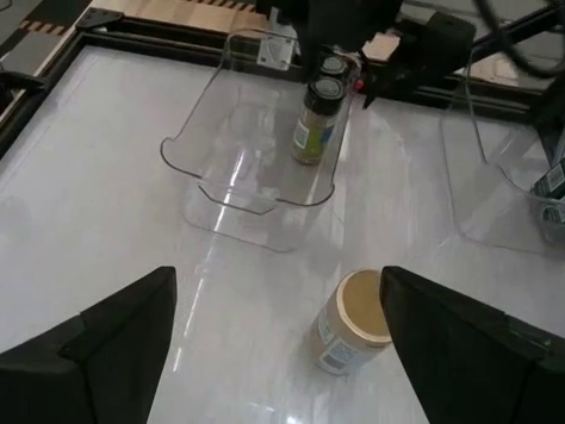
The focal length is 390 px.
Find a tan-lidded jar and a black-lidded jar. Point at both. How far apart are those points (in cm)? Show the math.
Tan-lidded jar: pixel (349, 335), depth ~ 28.4 cm
Black-lidded jar: pixel (326, 93), depth ~ 42.9 cm
Difference across the image ~ 22.4 cm
Depth difference = 42.9 - 28.4 = 14.5 cm
Distance = sqrt(difference across the image**2 + depth difference**2) = sqrt(22.4**2 + 14.5**2) = 26.7 cm
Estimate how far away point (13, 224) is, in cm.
43.1
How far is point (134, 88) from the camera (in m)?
0.574
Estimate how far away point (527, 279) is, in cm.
44.0
